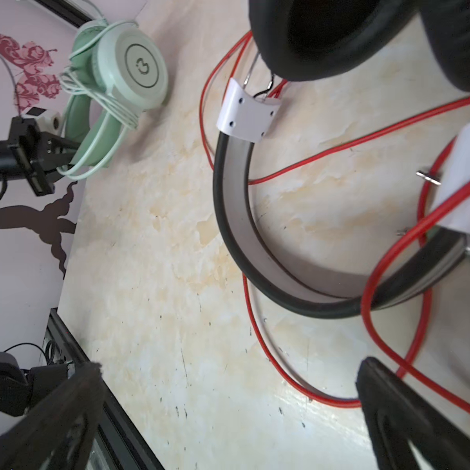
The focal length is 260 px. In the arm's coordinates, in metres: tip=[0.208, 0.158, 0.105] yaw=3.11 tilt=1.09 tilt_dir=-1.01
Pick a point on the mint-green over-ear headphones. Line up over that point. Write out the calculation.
Mint-green over-ear headphones: pixel (116, 72)
Spot straight below the gripper: (342, 354)
Gap right in the image ≈ -0.206 m
Gap up in the image ≈ 0.306 m
Image right, in the arm's axes = (cos(yaw), sin(yaw)) = (cos(3.11), sin(3.11)) = (-1.000, 0.032)
Image up, in the arm's axes = (-sin(yaw), cos(yaw)) = (-0.032, -1.000)
Move = gap right × image right + gap up × image up = -0.206 × (-1.000, 0.032) + 0.306 × (-0.032, -1.000) = (0.196, -0.313) m
Target = tip + move = (0.208, 0.158) + (0.196, -0.313) = (0.404, -0.155) m
Distance to move = √(0.196² + (-0.313)²) = 0.369 m
Already lined up (within 0.02 m)? 0.369 ≥ 0.02, so no
